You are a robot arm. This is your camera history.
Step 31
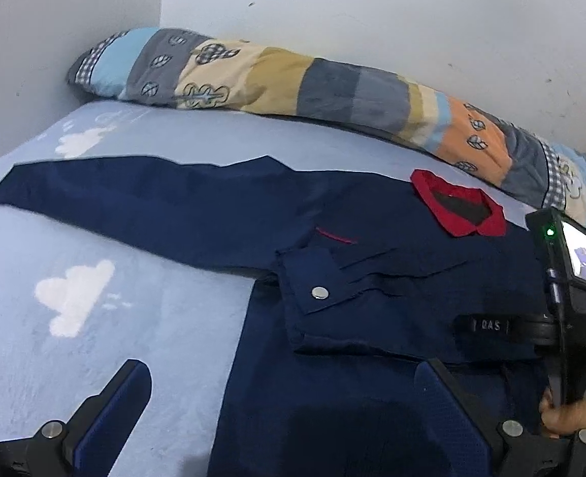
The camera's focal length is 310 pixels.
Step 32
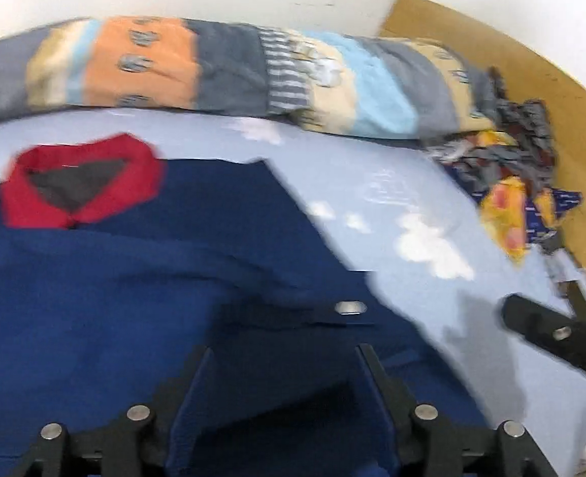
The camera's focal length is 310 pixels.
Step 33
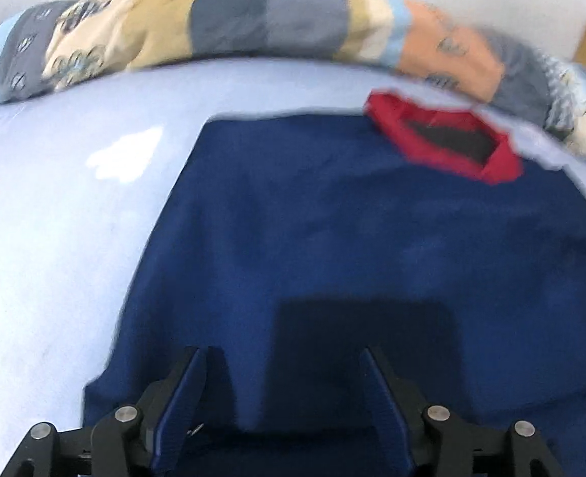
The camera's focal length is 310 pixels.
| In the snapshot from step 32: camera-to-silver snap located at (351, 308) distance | 255 mm |
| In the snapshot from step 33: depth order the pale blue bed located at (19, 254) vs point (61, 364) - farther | the pale blue bed located at (19, 254) |
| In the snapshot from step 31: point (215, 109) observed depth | 637 mm |
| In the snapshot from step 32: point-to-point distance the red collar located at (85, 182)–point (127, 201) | 63 mm |
